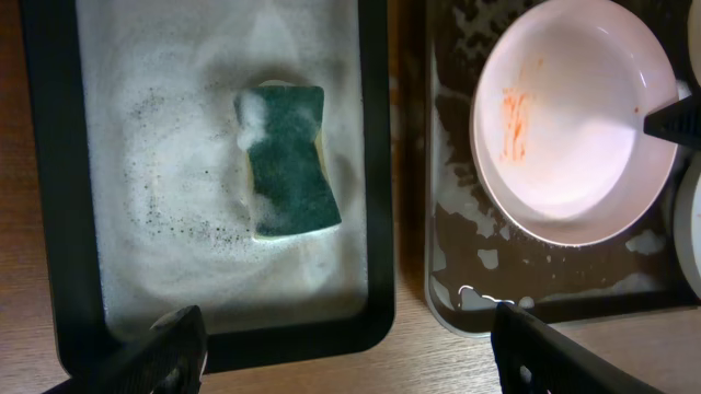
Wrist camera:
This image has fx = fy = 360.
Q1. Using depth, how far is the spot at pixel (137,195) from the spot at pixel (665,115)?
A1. About 38.9 cm

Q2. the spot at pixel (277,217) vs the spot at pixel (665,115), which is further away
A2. The spot at pixel (665,115)

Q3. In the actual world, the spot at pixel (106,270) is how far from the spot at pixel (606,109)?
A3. About 39.0 cm

